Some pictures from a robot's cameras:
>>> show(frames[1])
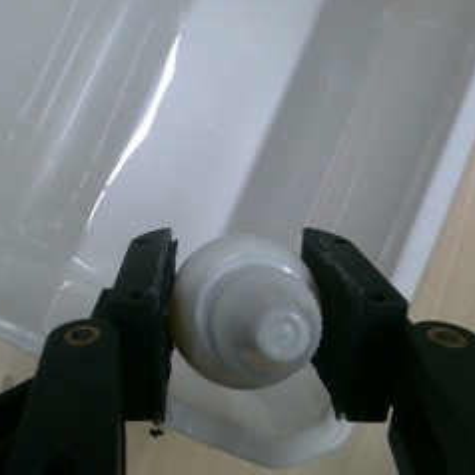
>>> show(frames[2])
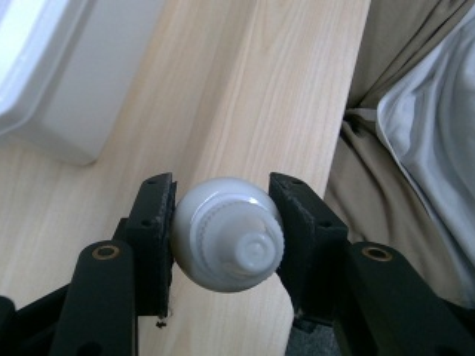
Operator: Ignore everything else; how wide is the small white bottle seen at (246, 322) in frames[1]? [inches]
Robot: 1.1 inches
